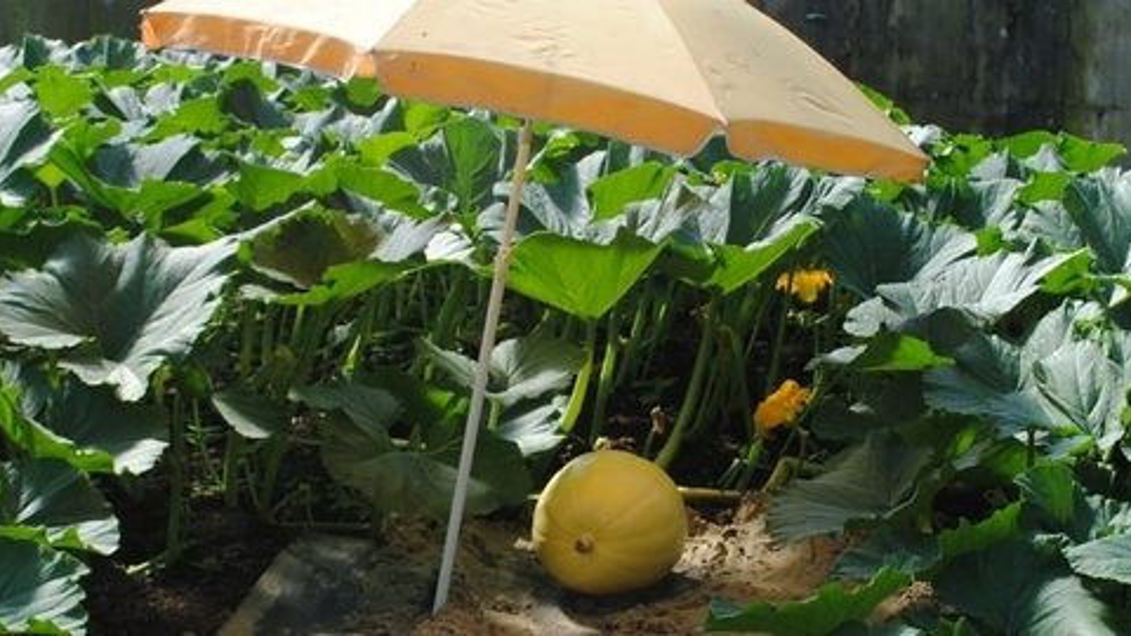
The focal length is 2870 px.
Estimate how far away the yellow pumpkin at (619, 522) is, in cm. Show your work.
Opposite edges: (531, 523), (690, 523)
True size ~ 19.5 cm
Size in the image = 690 - 531 = 159 px
Distance from the camera = focal length * true size / size in the image = 2870 * 19.5 / 159 = 352.0 cm
